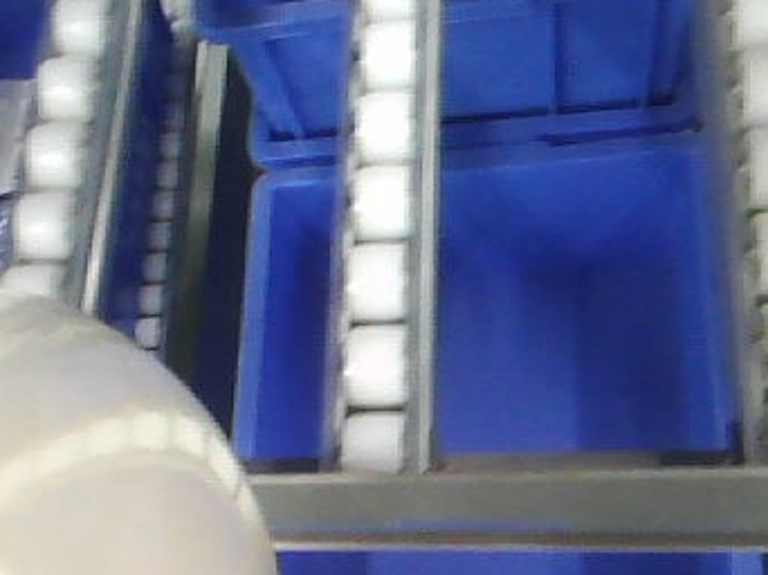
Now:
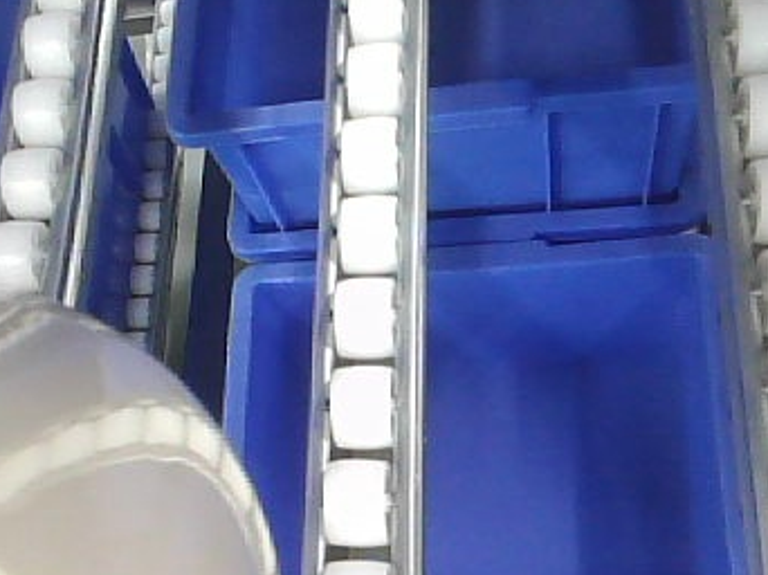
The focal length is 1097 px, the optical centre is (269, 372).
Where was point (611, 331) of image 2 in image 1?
[612, 234]
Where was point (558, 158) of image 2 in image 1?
[561, 56]
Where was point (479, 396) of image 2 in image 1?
[486, 301]
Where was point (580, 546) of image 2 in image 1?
[580, 433]
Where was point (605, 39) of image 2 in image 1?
out of view
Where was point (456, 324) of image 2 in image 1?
[465, 231]
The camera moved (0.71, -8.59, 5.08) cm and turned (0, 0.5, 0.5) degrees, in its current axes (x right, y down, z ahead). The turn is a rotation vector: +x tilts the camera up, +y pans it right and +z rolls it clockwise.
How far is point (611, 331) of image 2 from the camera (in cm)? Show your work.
Same point in image 1: (612, 234)
Lens distortion: small
Without the rotation = (612, 234) rotated by (0, -0.5, -0.5) degrees = (600, 231)
Disparity in y = 231 − 331 = -100 px
Pixels from centre = 231 − 372 = -141 px
Depth = (focal length × move down − pixels from centre × move ahead) / disparity = (1097 × (-8.59) − (-141) × 5.08) / (-100) = (-9423.23 − (-716.28)) / (-100) = -8706.95 / (-100) = 87.1 cm
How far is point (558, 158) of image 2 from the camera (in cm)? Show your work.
Same point in image 1: (561, 56)
Lens distortion: small
Without the rotation = (561, 56) rotated by (0, -0.5, -0.5) degrees = (548, 54)
Disparity in y = 54 − 158 = -104 px
Pixels from centre = 54 − 372 = -318 px
Depth = (focal length × move down − pixels from centre × move ahead) / disparity = (1097 × (-8.59) − (-318) × 5.08) / (-104) = (-9423.23 − (-1615.44)) / (-104) = -7807.79 / (-104) = 75.1 cm
